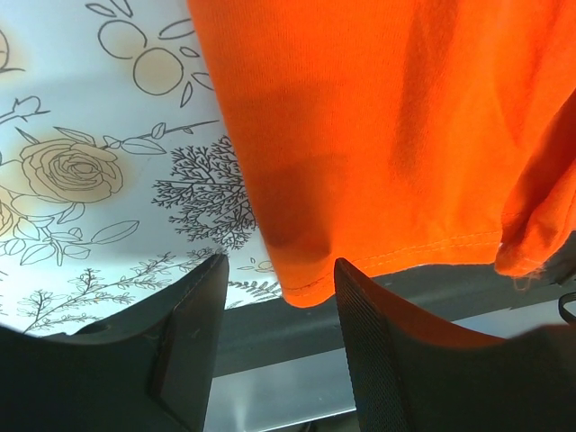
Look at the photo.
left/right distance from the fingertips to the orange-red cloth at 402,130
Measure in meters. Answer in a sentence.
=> The horizontal offset in the image from the tool tip to the orange-red cloth at 402,130 is 0.040 m to the right.
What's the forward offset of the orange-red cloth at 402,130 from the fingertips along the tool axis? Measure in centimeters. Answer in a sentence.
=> Along the gripper's pointing direction, the orange-red cloth at 402,130 lies ahead of the fingertips by 1.1 cm.
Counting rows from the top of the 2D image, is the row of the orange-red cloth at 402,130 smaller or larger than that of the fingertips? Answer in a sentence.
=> The row number is smaller for the orange-red cloth at 402,130.
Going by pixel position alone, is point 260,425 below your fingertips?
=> Yes.
